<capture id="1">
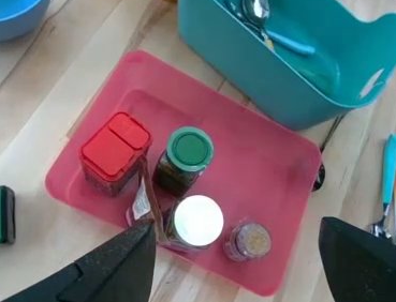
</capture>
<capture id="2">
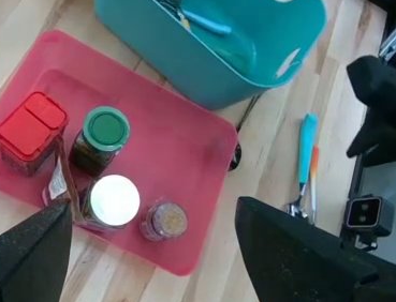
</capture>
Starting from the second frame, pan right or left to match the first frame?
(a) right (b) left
(b) left

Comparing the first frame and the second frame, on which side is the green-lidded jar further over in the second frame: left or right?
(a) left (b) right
(a) left

